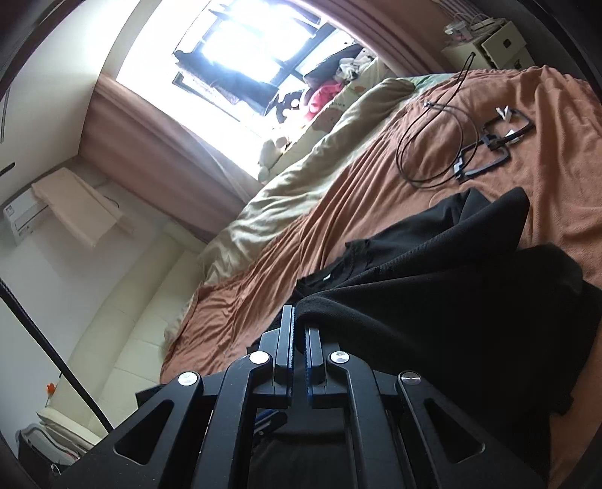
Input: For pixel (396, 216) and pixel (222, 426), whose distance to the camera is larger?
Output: pixel (396, 216)
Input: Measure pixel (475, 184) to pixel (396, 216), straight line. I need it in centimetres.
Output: 17.9 centimetres
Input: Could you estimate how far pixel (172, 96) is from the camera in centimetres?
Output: 128.9 centimetres
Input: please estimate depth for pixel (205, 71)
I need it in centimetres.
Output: 118.6 centimetres
